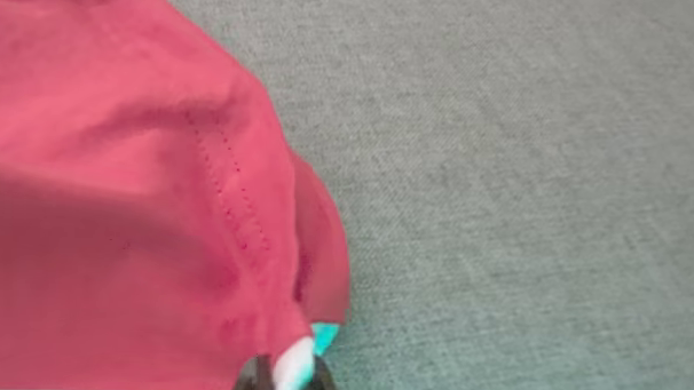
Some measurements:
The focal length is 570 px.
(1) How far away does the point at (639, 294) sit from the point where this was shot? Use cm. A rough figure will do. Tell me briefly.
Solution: Estimated at 12 centimetres.
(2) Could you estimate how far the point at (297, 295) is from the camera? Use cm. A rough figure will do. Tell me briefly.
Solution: 10 centimetres from the camera.
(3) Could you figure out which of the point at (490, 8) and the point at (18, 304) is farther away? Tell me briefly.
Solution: My answer is the point at (490, 8).
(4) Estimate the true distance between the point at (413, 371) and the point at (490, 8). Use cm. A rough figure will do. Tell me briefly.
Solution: About 13 centimetres.
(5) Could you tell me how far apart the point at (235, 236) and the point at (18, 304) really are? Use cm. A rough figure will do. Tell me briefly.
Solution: approx 4 centimetres
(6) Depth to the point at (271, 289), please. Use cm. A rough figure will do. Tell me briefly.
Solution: 10 centimetres, roughly.
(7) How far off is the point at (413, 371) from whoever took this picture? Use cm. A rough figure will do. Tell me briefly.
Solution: It's about 10 centimetres away.
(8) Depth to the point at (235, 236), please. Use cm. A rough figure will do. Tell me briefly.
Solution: 11 centimetres, roughly.
